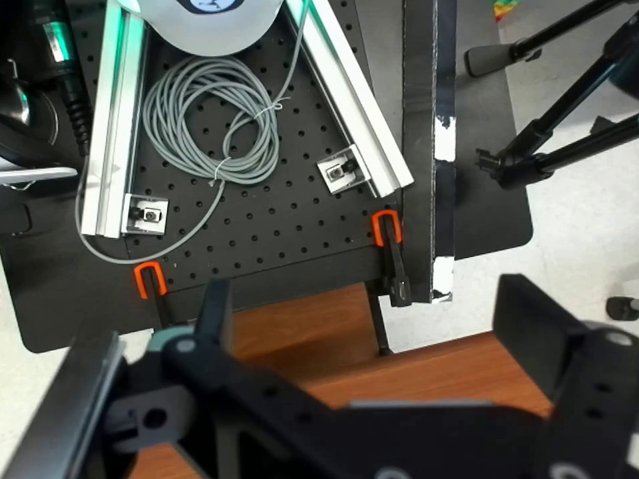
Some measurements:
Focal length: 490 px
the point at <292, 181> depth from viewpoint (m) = 0.552
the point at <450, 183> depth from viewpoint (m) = 0.567
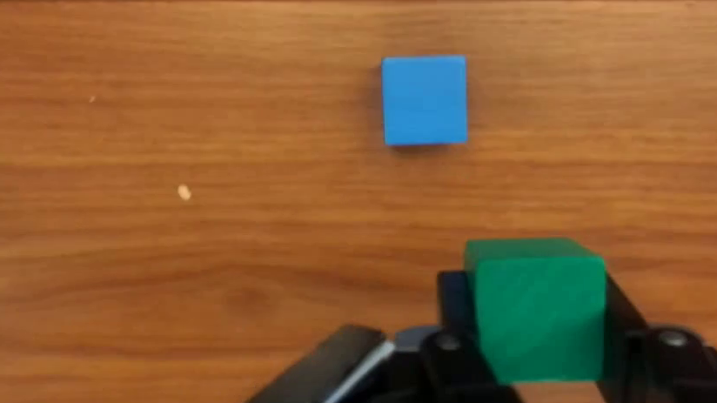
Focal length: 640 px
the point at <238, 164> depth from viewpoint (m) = 0.261
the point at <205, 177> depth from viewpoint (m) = 0.262
